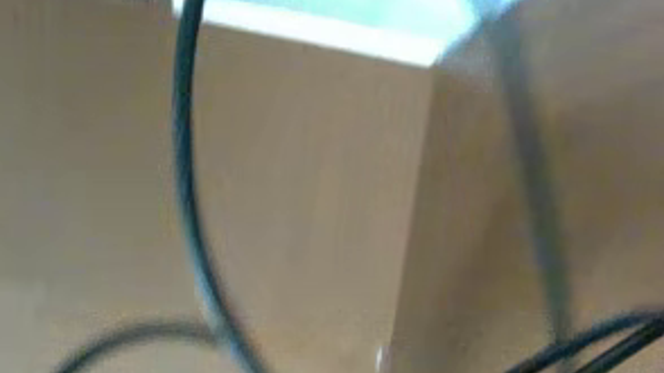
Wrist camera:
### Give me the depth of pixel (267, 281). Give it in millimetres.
966 mm

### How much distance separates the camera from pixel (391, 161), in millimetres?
1011 mm

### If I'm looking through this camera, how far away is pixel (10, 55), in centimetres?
94.0 cm

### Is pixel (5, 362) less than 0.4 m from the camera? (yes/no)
no

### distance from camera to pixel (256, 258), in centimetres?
96.6 cm

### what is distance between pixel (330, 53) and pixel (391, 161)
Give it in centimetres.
17.0 cm

